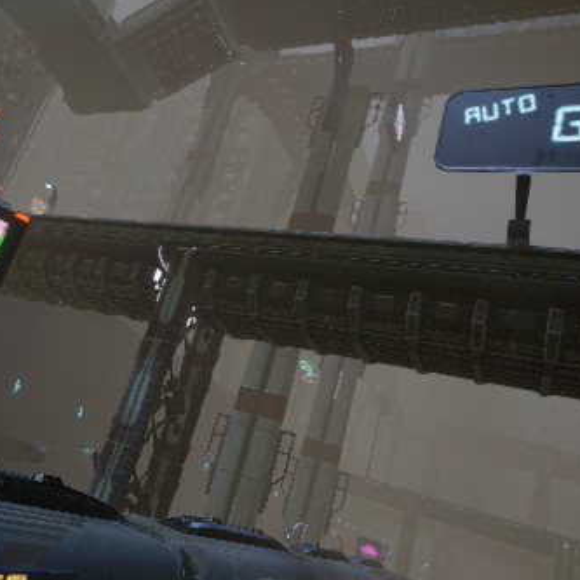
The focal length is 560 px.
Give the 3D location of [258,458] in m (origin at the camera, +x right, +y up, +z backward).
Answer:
(-1.46, -6.95, -23.36)

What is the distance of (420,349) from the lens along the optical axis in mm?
13790

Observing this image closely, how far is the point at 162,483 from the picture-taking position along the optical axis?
53.9ft

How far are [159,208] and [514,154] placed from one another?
2546 inches

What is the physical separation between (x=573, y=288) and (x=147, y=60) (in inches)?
1068

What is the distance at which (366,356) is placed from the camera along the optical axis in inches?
599

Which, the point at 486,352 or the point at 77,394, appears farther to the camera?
the point at 77,394

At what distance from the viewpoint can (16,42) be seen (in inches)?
1361

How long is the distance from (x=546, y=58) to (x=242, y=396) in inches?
1396

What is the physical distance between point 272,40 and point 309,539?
27667 mm

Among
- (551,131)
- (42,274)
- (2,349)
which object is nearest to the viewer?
(551,131)

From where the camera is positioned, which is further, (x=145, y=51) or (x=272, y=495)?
(x=272, y=495)

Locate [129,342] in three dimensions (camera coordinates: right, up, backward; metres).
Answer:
(-10.58, -3.43, -35.24)

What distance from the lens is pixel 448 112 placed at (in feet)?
41.1

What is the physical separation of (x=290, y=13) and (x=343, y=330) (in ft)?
70.8

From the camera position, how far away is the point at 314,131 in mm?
30336

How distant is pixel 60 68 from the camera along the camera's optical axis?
32.5 m

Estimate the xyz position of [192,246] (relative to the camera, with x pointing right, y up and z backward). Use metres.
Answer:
(-3.03, 1.32, -16.62)

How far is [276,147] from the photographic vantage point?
77814 millimetres

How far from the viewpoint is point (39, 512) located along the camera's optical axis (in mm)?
29032

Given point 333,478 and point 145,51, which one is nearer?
point 145,51

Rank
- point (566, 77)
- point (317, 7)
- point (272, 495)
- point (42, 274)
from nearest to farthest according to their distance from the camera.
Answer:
point (42, 274)
point (317, 7)
point (566, 77)
point (272, 495)

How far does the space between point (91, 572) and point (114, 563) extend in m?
0.46
